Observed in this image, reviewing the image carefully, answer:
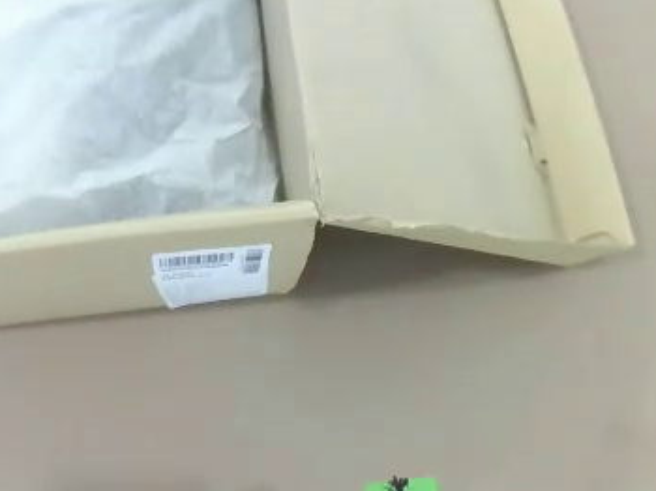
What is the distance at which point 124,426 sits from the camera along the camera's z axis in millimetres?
330

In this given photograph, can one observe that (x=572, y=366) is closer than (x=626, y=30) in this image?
Yes

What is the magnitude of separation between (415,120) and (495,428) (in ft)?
0.58

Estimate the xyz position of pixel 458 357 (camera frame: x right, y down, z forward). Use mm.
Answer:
(74, 63, 375)

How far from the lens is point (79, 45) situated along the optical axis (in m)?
0.30

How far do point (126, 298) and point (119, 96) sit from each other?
0.10 meters

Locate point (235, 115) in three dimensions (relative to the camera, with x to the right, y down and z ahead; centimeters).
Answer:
(-4.7, -6.6, 33.6)

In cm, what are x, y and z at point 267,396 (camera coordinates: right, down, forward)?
(-3.3, 7.9, 34.9)

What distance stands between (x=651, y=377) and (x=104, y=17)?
1.252ft

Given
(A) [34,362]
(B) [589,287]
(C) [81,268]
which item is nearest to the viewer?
(C) [81,268]

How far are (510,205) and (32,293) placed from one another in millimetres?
260

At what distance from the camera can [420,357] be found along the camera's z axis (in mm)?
371

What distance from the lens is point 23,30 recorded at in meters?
0.30

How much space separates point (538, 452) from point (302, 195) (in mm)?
209

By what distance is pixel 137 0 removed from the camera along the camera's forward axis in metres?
0.32

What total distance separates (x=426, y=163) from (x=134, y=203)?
13.8cm

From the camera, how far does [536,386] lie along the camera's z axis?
14.84 inches

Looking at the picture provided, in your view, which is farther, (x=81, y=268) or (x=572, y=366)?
(x=572, y=366)

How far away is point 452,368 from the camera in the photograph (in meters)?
0.37

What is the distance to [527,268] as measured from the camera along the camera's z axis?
1.318 ft

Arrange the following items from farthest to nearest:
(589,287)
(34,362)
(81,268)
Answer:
(589,287), (34,362), (81,268)

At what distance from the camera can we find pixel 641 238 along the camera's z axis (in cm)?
42.7
